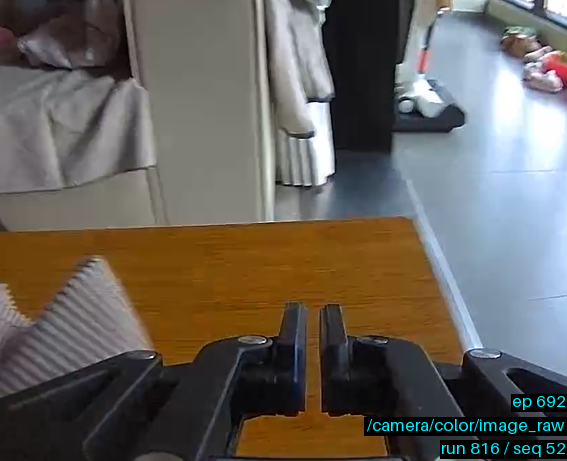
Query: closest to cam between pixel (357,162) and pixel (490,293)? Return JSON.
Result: {"value": "pixel (490,293)"}
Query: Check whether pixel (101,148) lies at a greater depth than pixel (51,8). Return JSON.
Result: {"value": false}
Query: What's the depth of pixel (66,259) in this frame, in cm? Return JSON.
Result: {"value_cm": 32.1}
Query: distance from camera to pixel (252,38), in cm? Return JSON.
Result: {"value_cm": 83.4}
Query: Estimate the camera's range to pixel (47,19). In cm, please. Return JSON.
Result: {"value_cm": 120.7}
